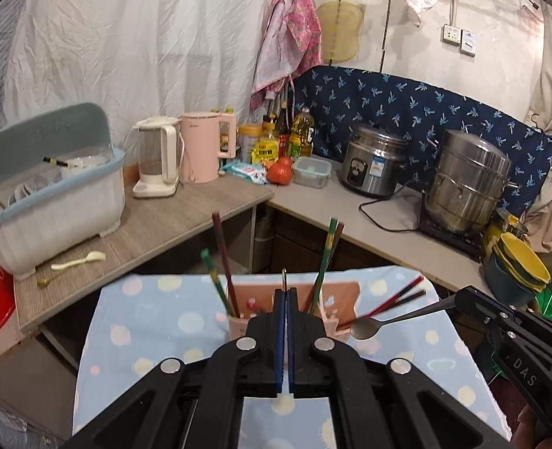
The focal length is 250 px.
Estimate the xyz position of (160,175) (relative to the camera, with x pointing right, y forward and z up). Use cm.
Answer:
(-36.1, 69.2, 15.5)

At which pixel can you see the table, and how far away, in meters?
(146, 331), 0.366 meters

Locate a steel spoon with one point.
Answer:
(365, 327)

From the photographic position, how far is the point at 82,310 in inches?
14.85

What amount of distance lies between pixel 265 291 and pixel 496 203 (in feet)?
2.640

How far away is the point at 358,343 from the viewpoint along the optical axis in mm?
399

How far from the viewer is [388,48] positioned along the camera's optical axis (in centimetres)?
91.0

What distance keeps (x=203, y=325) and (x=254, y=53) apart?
1099mm

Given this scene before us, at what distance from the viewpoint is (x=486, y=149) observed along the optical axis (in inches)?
19.59

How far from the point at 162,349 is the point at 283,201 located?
0.594m

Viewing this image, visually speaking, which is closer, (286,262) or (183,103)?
(183,103)

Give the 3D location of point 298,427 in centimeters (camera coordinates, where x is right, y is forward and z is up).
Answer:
(2.9, 26.7, -29.5)

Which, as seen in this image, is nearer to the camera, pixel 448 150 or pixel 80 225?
pixel 80 225

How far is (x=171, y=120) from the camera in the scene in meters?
0.658

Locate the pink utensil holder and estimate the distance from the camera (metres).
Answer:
(264, 299), 0.340 metres

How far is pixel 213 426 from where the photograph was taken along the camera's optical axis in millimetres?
42

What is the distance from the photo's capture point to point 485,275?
549 mm

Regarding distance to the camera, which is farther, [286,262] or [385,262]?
[286,262]

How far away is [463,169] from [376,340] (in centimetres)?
57.5

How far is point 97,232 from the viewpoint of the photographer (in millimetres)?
475
